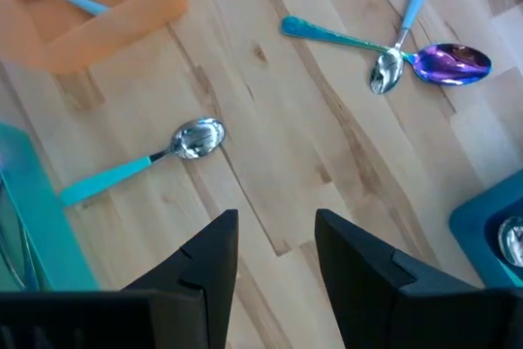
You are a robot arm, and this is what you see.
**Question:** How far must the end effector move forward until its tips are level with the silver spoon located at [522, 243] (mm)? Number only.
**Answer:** 156

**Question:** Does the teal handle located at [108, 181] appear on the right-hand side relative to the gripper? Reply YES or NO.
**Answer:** NO

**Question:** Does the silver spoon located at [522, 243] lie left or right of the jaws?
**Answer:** right

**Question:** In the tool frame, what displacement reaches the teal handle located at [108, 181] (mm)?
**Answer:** left 165, down 70, forward 214

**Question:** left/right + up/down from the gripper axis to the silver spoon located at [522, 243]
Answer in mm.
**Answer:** right 240, down 109

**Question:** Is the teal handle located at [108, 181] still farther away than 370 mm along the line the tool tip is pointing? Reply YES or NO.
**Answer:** NO

